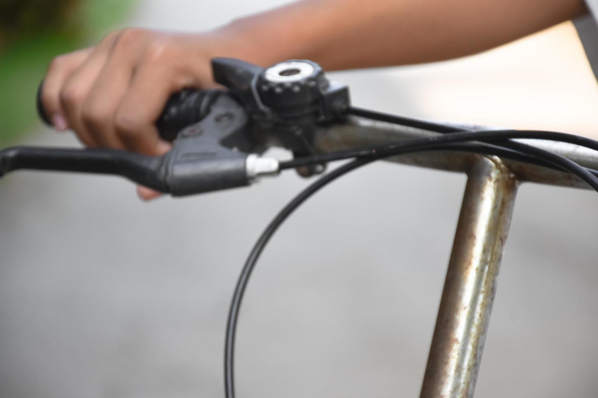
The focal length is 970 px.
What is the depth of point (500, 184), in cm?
43.0
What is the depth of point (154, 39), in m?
0.55
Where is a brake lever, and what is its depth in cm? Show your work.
Position in the image: (213, 129)
Opposite edges: (0, 175), (347, 96)
Apparent span = √((347 - 0)² + (175 - 96)²) = 356 px
Physical span ≈ 17.2 cm
Depth = focal length × physical span / apparent span = 970 × 17.2 / 356 = 46.9 cm
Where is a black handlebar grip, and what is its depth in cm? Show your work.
Position in the image: (172, 111)
Opposite edges: (38, 113), (210, 107)
Apparent span = √((210 - 38)² + (113 - 107)²) = 172 px
Physical span ≈ 9.4 cm
Depth = focal length × physical span / apparent span = 970 × 9.4 / 172 = 53.0 cm
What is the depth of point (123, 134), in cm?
53.9
